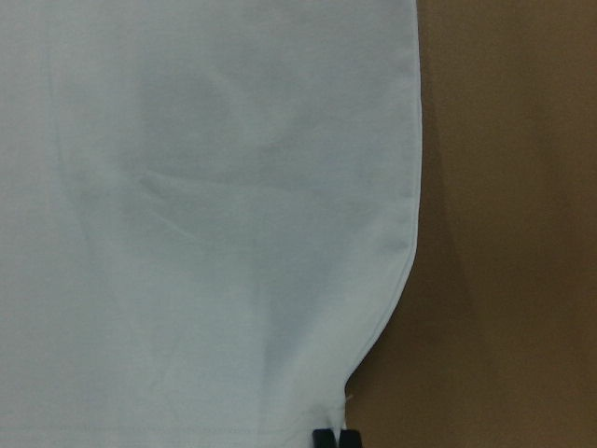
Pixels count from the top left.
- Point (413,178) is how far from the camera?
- Point (413,178) lies at roughly 21.4 cm from the camera.
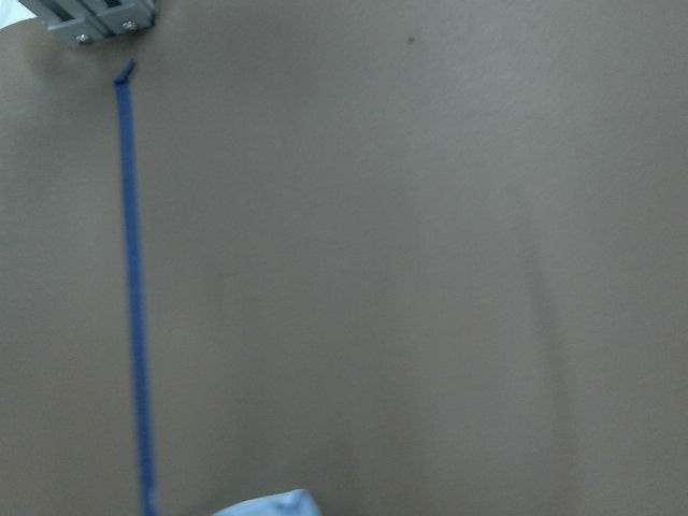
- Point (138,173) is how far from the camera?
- Point (138,173) lies at roughly 31.2 cm from the camera.
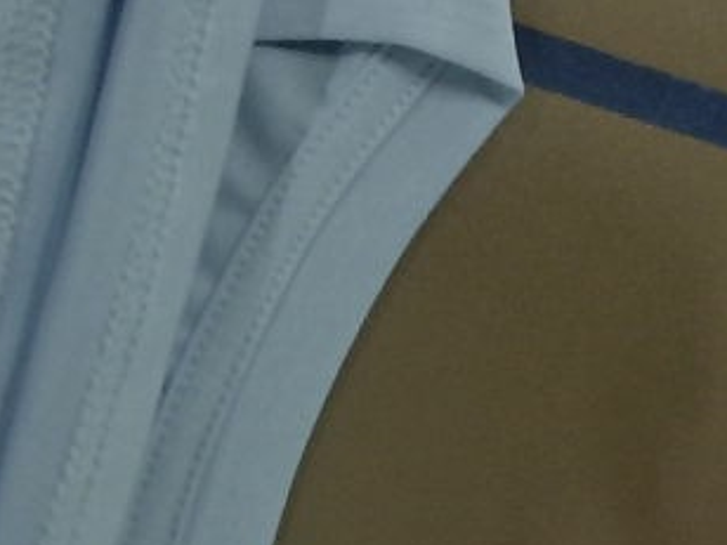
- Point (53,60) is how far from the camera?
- Point (53,60) lies at roughly 17.7 cm from the camera.
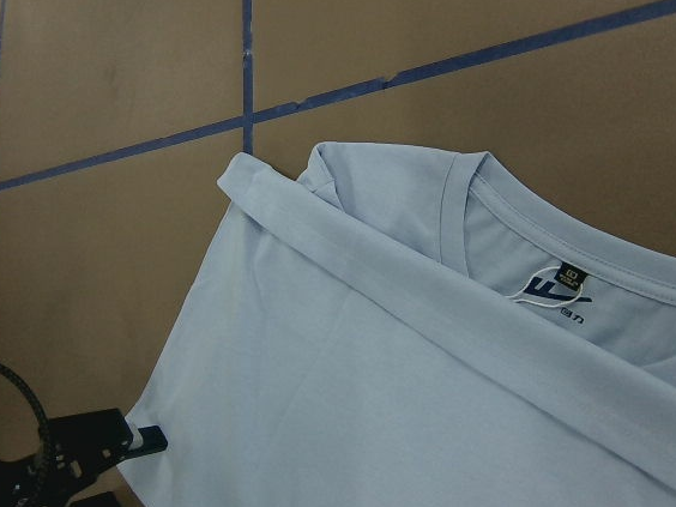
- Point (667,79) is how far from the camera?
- Point (667,79) lies at roughly 30.6 cm from the camera.
